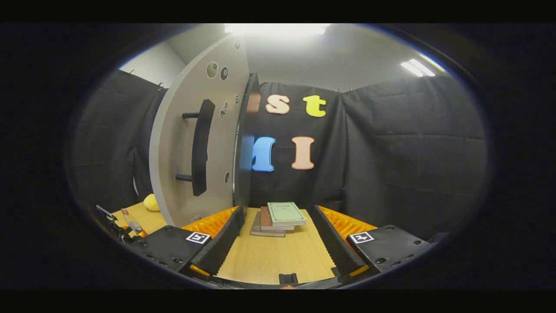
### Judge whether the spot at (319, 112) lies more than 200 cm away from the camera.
no

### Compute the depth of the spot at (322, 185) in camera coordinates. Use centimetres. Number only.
98

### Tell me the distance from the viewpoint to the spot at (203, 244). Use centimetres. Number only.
7

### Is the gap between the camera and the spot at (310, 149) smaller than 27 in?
no

